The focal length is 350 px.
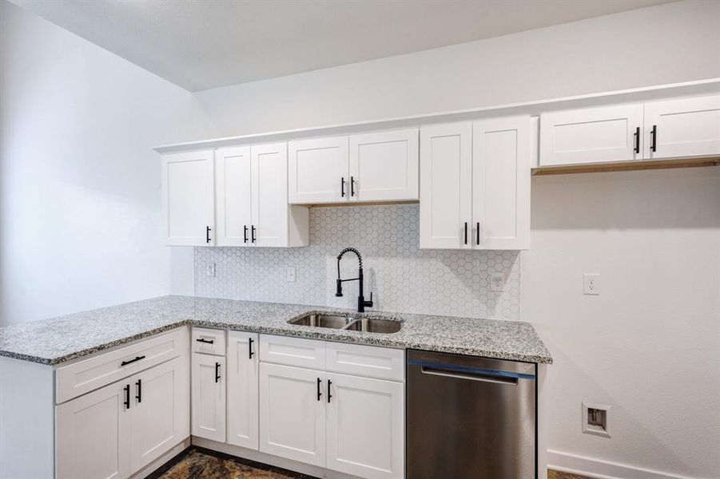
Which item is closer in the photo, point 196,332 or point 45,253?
point 196,332

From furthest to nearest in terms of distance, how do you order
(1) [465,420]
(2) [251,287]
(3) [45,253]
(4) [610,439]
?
(3) [45,253] → (2) [251,287] → (4) [610,439] → (1) [465,420]

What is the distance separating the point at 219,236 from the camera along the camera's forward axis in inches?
104

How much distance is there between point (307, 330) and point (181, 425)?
113cm

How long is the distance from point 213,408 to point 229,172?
5.40 ft

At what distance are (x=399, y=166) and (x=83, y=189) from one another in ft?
11.4

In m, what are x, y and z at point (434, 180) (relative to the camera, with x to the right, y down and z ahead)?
(0.45, -0.35, 2.07)

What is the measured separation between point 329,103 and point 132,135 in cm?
208

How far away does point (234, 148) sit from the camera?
256 centimetres

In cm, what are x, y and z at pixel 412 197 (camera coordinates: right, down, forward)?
(32, -26, 212)

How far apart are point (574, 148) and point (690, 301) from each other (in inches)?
43.7

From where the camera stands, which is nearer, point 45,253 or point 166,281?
point 166,281

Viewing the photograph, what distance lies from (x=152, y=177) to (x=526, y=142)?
317 centimetres

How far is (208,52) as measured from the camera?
244 cm

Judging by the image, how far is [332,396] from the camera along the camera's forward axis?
199 centimetres

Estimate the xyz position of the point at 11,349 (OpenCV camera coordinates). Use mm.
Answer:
(-1703, 537, 1688)

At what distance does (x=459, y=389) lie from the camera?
1.73 metres

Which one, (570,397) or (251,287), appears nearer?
(570,397)

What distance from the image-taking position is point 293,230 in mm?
2504

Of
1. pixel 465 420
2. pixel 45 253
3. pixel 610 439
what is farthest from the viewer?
pixel 45 253

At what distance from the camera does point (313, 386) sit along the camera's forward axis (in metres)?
2.03

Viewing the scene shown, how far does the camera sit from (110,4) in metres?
1.91

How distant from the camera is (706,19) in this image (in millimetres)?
1894
